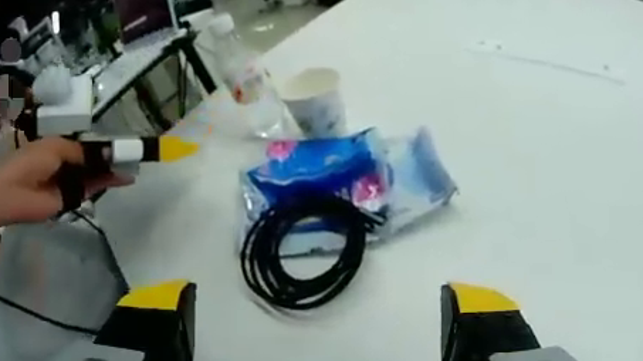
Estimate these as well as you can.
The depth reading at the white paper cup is 31.6 cm.
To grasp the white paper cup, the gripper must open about 5.8 cm.
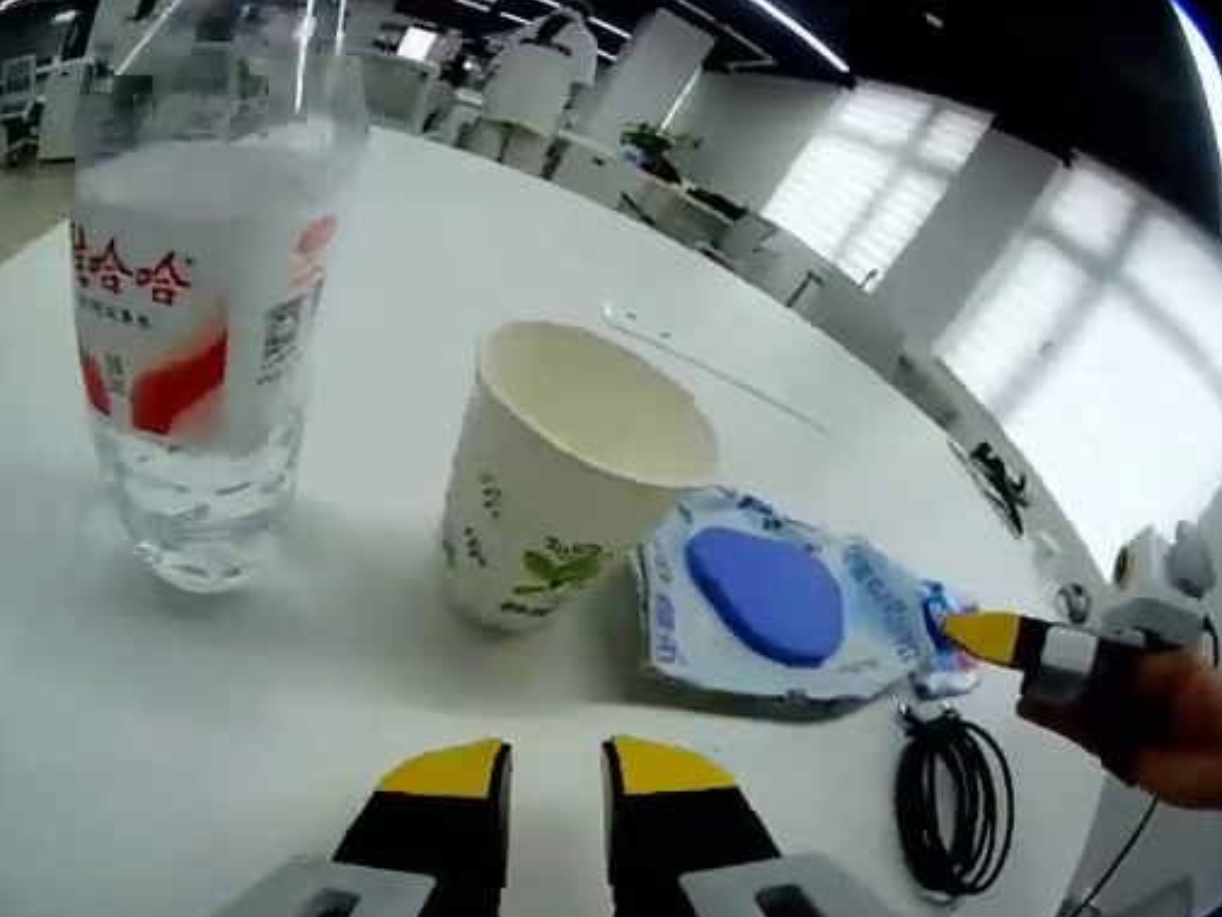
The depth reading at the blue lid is 22.9 cm.
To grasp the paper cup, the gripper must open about 5.6 cm.
